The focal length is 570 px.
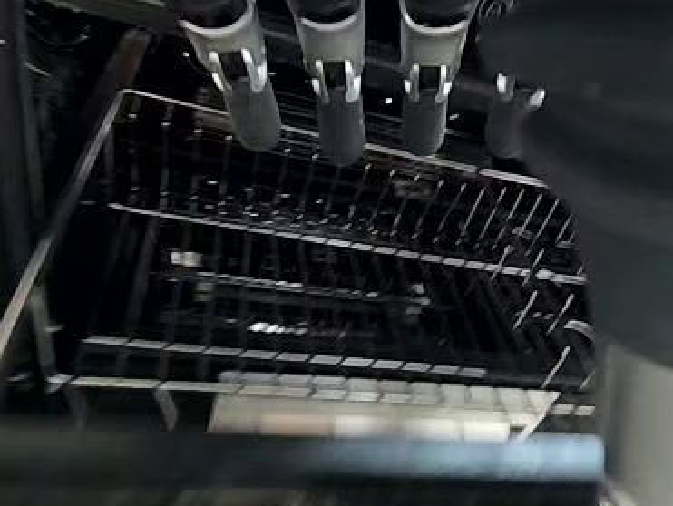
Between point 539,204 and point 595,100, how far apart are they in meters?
0.392

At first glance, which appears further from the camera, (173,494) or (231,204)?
(231,204)

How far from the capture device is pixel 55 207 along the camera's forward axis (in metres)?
0.334

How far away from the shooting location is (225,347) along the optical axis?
0.414 metres

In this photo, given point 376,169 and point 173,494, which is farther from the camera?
point 376,169

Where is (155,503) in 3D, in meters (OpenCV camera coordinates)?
(-0.036, 0.050, 0.119)

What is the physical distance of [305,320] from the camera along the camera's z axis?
43.5 centimetres

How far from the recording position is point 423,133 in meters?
0.175

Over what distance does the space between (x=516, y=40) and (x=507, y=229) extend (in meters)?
0.395

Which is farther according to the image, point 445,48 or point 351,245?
point 351,245

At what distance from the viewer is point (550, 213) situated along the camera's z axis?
0.431 metres

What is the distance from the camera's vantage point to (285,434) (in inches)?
5.17

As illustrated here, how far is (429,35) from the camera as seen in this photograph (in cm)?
14.3

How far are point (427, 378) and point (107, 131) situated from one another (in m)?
0.286

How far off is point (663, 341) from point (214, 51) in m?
0.118

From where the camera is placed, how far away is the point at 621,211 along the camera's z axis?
58mm

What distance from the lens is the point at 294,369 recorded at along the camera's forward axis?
43.0cm

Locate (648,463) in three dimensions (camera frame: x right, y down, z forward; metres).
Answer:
(0.044, 0.030, 0.075)

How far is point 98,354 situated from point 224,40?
28.1cm

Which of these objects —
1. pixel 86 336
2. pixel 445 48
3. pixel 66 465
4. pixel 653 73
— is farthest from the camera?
pixel 86 336

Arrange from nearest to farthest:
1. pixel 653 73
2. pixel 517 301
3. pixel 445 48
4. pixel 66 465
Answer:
pixel 653 73, pixel 66 465, pixel 445 48, pixel 517 301

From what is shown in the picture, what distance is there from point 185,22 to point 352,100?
0.048 m

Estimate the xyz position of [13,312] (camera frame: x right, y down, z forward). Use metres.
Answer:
(-0.147, 0.028, 0.286)
